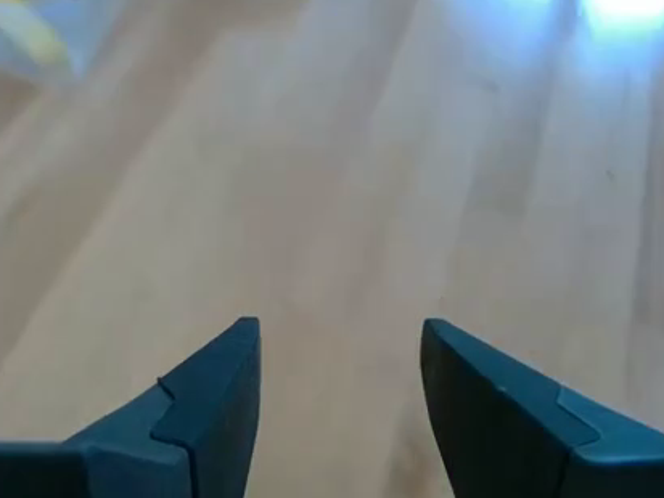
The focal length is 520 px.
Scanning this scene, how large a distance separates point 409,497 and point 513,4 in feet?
1.529

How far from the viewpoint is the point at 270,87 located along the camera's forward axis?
42.0cm

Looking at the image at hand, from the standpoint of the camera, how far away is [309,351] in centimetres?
33.2

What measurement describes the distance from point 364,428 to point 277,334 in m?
0.078

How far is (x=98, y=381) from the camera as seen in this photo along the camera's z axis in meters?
0.296

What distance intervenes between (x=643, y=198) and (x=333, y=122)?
0.266 meters

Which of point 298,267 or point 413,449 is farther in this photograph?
point 298,267

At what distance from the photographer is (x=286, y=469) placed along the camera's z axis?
0.299 metres

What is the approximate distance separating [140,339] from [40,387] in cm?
6.2

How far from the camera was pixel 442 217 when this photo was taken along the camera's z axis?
1.313 ft

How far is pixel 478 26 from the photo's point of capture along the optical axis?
0.504 metres

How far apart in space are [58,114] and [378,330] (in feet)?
0.910

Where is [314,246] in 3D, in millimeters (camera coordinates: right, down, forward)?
(-13, -2, 366)

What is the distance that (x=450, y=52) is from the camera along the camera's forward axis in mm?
482

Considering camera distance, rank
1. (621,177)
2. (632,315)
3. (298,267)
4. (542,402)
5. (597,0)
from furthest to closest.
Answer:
(597,0) > (621,177) > (632,315) > (298,267) > (542,402)

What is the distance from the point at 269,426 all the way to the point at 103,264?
0.486 feet

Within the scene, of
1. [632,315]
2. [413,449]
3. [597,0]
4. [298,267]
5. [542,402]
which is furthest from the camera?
[597,0]

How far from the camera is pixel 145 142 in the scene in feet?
1.224

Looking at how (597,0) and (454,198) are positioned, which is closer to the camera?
(454,198)

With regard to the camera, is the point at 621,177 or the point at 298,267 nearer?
the point at 298,267

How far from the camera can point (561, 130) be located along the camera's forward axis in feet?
1.529

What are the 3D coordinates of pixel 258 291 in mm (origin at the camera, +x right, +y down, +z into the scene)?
(-50, 28, 342)

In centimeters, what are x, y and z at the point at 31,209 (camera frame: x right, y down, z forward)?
(-20.1, -2.6, 33.2)
